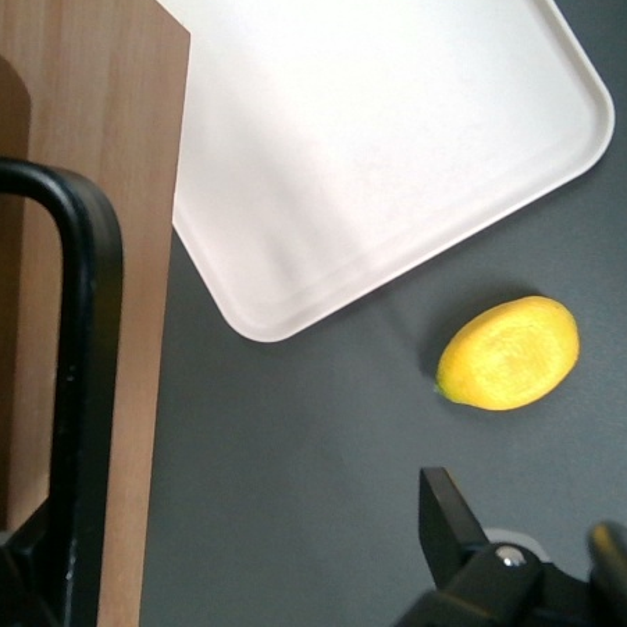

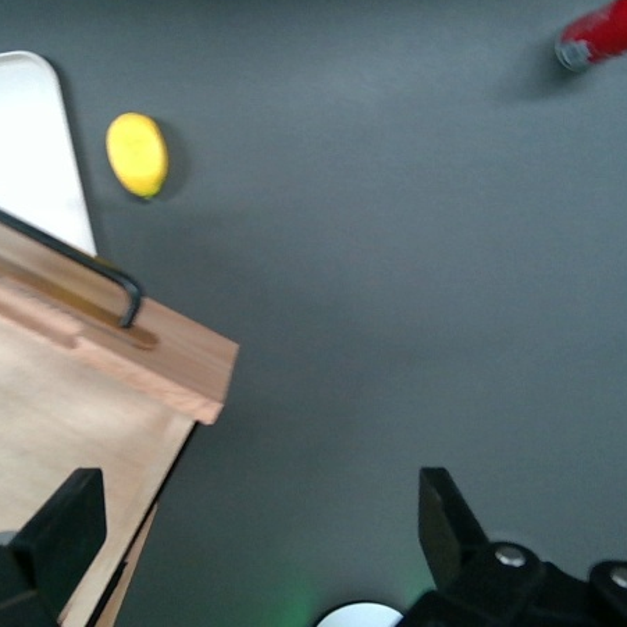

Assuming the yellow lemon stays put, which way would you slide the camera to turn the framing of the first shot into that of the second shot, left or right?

right

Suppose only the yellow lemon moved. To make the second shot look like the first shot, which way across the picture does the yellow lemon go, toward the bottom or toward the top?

toward the bottom

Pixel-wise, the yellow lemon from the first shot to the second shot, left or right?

left

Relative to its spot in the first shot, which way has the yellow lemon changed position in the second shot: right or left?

left

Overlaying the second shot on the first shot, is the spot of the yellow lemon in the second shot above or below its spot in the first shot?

above

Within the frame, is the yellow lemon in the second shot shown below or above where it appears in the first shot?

above

